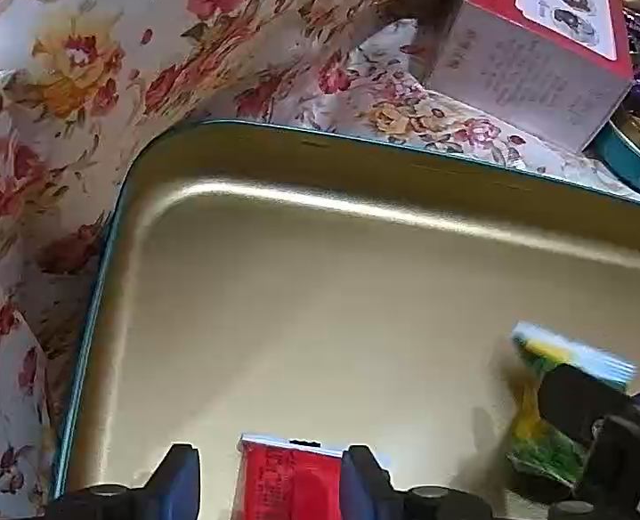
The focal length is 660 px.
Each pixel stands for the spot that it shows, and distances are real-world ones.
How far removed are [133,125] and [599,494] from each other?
0.483 ft

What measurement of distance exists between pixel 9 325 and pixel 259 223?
11.7 cm

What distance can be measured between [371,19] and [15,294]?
252 millimetres

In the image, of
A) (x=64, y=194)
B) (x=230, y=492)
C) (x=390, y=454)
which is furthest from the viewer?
(x=390, y=454)

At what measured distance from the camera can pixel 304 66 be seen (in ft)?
0.922

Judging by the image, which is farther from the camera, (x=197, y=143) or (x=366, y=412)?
(x=197, y=143)

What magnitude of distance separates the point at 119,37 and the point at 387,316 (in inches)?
5.79

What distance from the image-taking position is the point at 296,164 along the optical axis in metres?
0.259

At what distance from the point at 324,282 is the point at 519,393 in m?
0.085

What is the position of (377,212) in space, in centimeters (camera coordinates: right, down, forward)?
(2.4, -2.0, 27.4)

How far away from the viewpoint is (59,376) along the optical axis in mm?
200

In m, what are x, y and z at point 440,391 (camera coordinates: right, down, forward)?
(0.044, 0.047, 0.234)

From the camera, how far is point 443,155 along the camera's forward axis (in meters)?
0.261

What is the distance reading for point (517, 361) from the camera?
24.9 cm

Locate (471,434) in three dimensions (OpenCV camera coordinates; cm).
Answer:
(5.4, 6.1, 22.6)

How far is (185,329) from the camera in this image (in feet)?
0.731

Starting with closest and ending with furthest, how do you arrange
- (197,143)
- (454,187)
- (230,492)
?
1. (230,492)
2. (197,143)
3. (454,187)

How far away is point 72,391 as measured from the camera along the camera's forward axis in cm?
16.4

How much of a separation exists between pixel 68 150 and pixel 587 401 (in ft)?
0.503

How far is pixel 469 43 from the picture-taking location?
321mm

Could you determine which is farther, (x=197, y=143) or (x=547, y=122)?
(x=547, y=122)

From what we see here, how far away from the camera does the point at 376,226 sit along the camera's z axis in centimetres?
27.2
